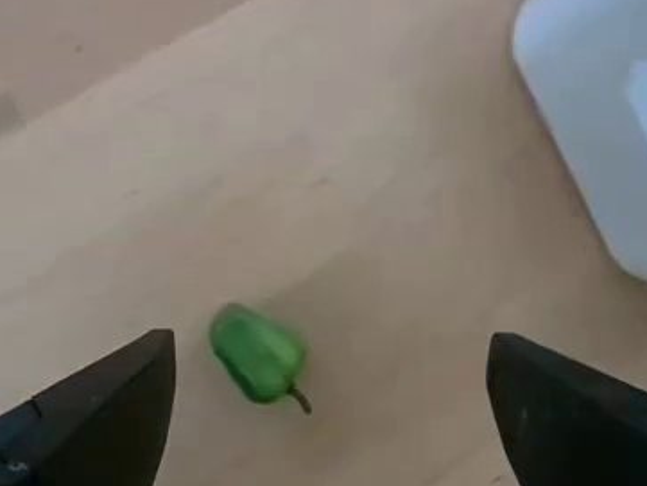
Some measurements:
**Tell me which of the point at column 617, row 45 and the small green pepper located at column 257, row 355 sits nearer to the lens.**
point at column 617, row 45

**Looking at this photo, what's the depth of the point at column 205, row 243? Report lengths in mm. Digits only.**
206

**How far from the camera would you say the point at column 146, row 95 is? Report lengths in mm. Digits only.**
199

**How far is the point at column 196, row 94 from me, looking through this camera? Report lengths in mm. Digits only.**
203

